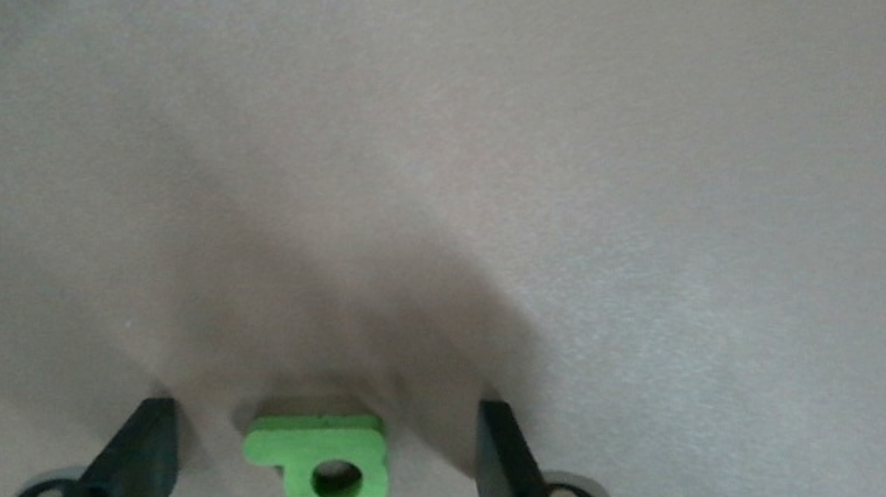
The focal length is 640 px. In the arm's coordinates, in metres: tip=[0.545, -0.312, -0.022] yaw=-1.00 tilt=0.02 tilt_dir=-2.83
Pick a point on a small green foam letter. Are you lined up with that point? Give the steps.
Small green foam letter: at (320, 464)
Where the gripper would land: (324, 447)
Error right in the image ≈ 0.000 m
Error up in the image ≈ 0.004 m
Image right, in the arm's axes = (cos(yaw), sin(yaw)) = (cos(-1.00), sin(-1.00)) = (0.540, -0.841)
Image up, in the arm's axes = (-sin(yaw), cos(yaw)) = (0.841, 0.540)
Move = error right × image right + error up × image up = 0.000 × (0.540, -0.841) + 0.004 × (0.841, 0.540) = (0.003, 0.002) m
Goal = tip + move = (0.545, -0.312) + (0.003, 0.002) = (0.548, -0.310) m
Distance to move = √(0.003² + 0.002²) = 0.004 m
Lined up (within 0.02 m)? 0.004 < 0.02, so yes
